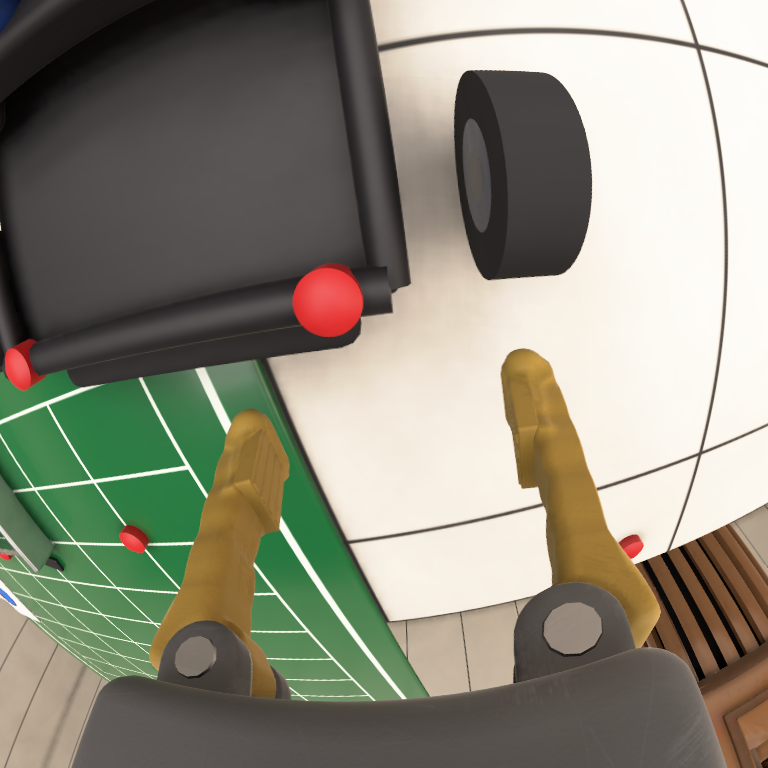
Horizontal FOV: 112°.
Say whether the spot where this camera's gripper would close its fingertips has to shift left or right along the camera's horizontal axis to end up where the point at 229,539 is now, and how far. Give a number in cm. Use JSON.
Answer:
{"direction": "left", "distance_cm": 4.0}

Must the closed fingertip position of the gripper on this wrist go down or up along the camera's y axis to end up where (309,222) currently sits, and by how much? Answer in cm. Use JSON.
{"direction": "up", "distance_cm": 6.0}

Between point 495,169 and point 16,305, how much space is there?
197mm

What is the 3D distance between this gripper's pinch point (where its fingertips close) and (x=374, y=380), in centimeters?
5.0

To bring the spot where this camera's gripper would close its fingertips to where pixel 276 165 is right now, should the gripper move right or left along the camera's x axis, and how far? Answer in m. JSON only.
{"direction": "left", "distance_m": 0.033}

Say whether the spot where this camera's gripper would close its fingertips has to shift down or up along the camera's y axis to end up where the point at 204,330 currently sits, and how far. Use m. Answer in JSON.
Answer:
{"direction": "up", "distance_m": 0.027}

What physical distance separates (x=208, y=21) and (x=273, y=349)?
0.392 ft

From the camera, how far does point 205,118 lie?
0.309 ft

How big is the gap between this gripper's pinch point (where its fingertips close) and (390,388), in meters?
0.05

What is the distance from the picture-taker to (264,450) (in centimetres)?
12.2

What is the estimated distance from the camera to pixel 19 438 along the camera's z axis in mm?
199

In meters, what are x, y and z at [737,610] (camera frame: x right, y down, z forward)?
(0.510, 0.327, 0.330)

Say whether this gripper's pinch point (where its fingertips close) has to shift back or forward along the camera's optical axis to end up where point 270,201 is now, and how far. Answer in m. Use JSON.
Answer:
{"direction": "back", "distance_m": 0.029}

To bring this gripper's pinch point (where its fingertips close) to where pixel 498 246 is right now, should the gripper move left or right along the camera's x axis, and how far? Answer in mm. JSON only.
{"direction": "right", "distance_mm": 29}

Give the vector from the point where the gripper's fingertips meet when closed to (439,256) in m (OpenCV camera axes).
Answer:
(0.022, -0.065, 0.021)

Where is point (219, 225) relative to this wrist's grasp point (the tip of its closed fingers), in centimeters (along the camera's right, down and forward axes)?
(-5.3, -6.1, -2.6)

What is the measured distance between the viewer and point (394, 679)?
1.102 ft

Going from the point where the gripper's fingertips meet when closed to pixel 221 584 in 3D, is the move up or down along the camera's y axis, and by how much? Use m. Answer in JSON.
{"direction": "down", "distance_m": 0.033}

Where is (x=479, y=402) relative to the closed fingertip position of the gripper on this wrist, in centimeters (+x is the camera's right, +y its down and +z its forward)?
(4.5, -0.2, 5.2)

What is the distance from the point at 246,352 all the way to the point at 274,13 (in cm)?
11.7
